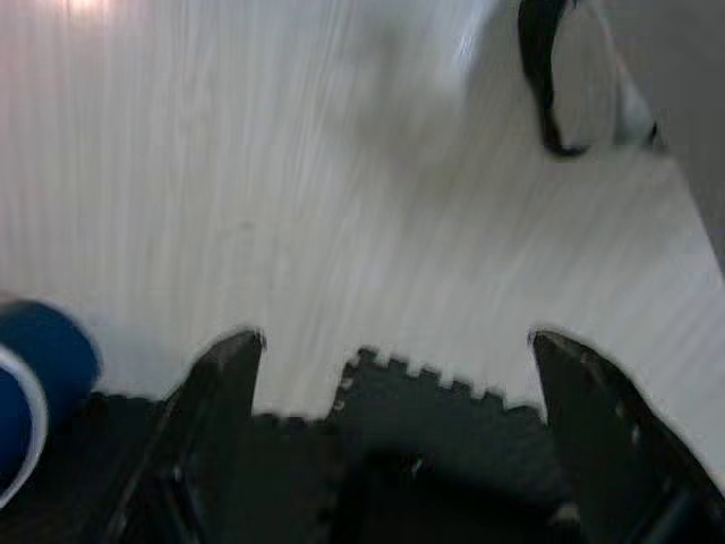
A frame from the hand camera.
- Find the depth of pixel column 596, row 382. (Unit: centimetres)
- 8.4 centimetres
- distance camera pixel column 503, row 373
(Unit: centimetres)
- 68.3 centimetres
- Of pixel column 667, row 510 and pixel column 96, row 282, which lies nearer to the camera?
- pixel column 667, row 510
